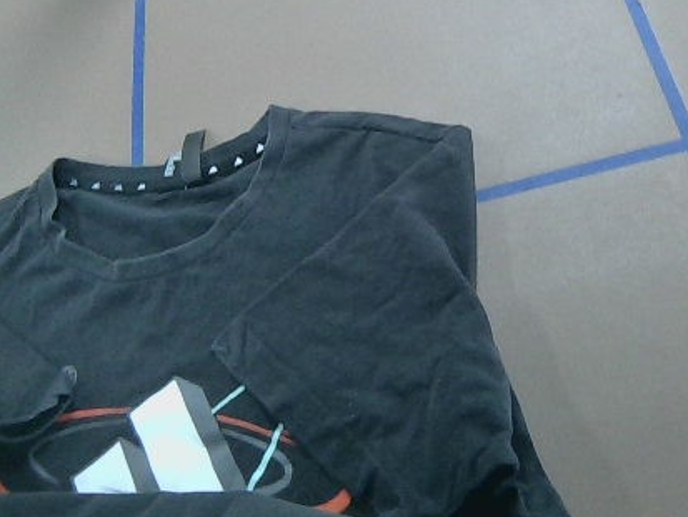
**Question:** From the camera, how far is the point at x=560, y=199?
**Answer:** About 49.8cm from the camera.

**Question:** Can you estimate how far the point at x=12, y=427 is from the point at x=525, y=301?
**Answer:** Estimated: 34.6cm.

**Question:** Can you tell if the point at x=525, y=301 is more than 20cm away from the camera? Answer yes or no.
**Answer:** yes

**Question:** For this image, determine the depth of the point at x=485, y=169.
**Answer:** Maybe 52.6cm.

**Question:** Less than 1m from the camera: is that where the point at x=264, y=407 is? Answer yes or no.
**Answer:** yes

